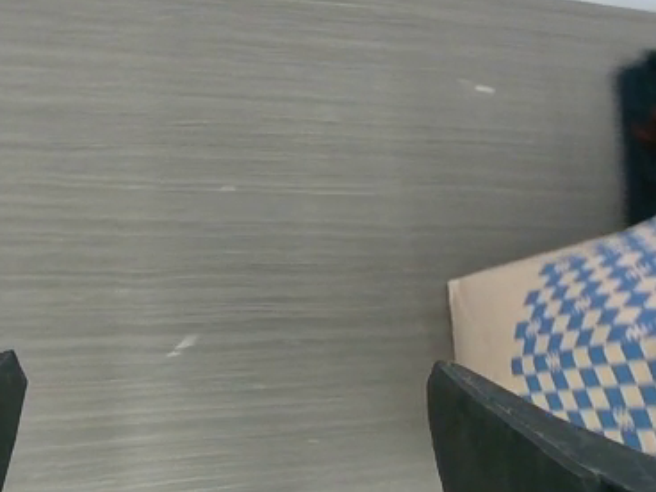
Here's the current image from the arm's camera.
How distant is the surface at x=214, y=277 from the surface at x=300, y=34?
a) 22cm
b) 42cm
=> a)
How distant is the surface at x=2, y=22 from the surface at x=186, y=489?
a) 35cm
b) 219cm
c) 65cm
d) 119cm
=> a)
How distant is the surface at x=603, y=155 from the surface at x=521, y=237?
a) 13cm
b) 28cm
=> a)
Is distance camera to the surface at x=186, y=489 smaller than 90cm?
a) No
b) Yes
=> b)
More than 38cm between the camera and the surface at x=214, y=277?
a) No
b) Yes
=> b)
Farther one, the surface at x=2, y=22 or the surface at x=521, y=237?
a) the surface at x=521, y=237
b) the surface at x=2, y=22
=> a)
